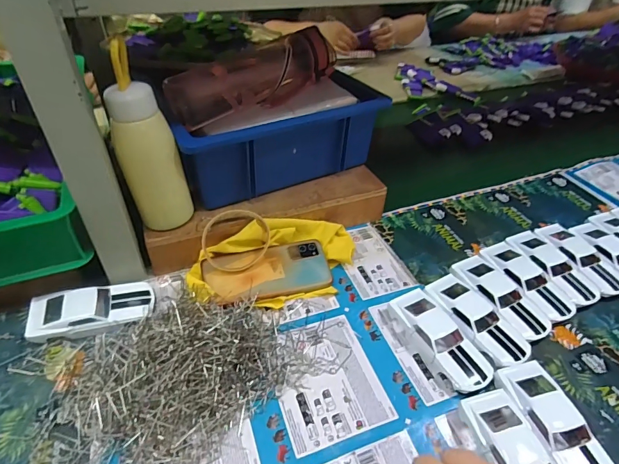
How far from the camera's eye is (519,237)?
576mm

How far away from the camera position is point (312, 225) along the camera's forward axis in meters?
0.56

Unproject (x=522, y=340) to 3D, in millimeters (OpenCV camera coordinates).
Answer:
(245, 125, 443)

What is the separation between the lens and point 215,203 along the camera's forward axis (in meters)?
0.53

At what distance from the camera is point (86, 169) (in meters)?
0.38

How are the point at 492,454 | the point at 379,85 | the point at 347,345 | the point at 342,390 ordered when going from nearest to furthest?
the point at 492,454 < the point at 342,390 < the point at 347,345 < the point at 379,85

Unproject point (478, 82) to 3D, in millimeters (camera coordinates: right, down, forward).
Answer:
(512, -450, 1162)

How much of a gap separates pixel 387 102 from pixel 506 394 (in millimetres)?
410

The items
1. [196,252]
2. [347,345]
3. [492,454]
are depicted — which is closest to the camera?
[492,454]

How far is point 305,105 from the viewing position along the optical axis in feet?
1.78

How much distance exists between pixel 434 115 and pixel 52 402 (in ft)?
2.92

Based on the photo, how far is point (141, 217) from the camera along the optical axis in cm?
48.5

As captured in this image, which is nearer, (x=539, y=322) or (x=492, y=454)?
(x=492, y=454)

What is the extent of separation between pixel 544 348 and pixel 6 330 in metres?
0.63

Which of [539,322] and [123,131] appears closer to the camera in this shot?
[123,131]

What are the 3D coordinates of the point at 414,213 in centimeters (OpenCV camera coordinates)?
(17.6, -3.2, 64.3)

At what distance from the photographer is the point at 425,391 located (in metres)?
0.41

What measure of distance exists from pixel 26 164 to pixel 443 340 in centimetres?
53.6

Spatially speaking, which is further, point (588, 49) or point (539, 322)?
point (588, 49)

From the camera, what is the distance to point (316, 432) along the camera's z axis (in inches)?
14.79

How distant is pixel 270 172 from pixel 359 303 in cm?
21.7

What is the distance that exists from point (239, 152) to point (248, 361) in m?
0.25

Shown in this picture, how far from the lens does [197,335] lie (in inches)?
15.45
